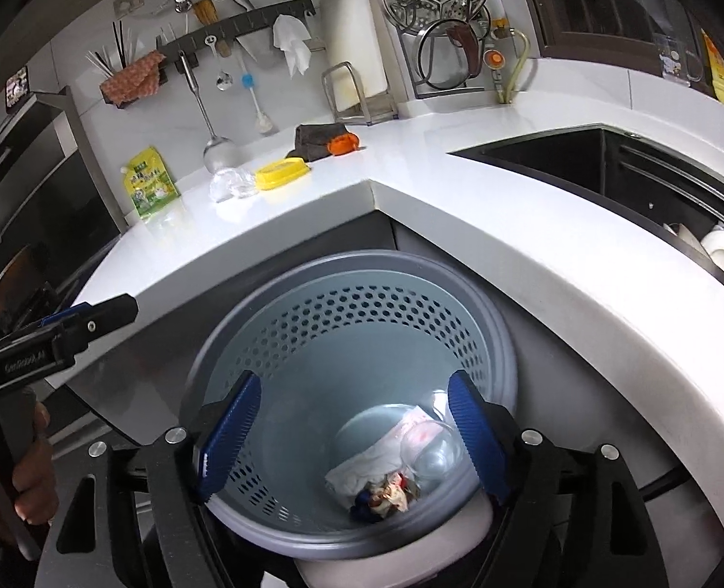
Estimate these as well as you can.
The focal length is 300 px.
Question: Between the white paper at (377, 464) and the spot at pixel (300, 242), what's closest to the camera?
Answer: spot at pixel (300, 242)

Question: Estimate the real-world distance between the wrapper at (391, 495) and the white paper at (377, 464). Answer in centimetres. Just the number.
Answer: 5.1

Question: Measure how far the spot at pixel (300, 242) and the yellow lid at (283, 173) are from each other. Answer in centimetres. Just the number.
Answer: 12.4

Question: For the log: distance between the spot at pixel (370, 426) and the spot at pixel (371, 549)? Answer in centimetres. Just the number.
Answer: 30.2

